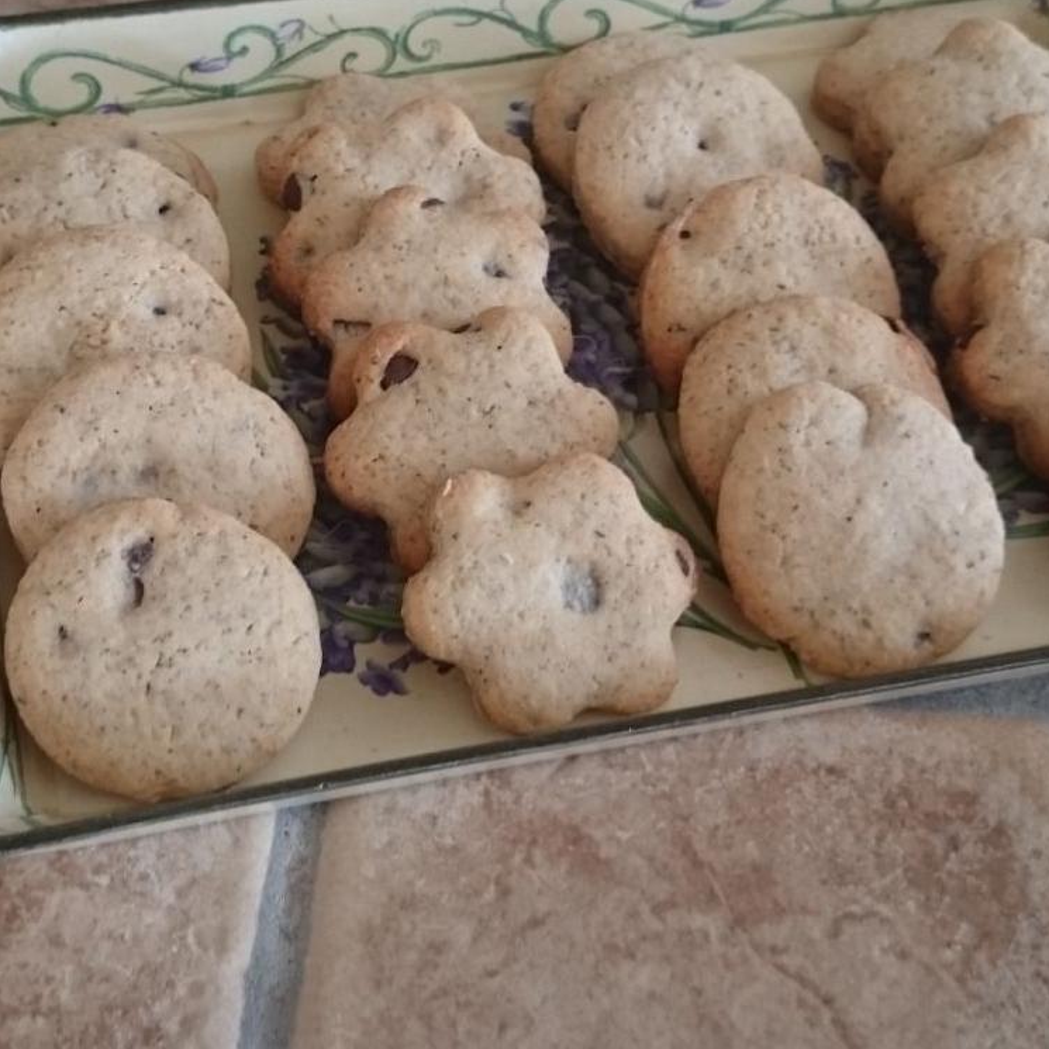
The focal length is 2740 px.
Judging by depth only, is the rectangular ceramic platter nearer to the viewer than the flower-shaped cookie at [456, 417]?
no
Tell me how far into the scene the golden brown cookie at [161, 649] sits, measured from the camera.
around 22.1 inches
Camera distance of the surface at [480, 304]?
around 24.9 inches
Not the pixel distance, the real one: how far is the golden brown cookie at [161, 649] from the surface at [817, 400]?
around 5.9 inches
